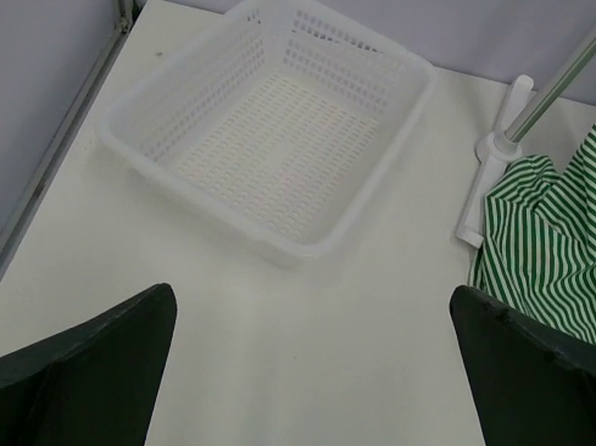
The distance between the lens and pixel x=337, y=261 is 0.538 metres.
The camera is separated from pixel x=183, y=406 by 0.428 metres.
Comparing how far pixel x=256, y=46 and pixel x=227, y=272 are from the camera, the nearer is pixel x=227, y=272.
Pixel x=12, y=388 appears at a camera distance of 0.073 metres.
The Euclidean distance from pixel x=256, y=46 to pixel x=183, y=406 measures 0.459 metres.
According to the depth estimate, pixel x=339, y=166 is 0.612 metres from the camera.
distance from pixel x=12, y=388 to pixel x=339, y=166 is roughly 0.556 metres
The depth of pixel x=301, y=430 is 0.431 metres.
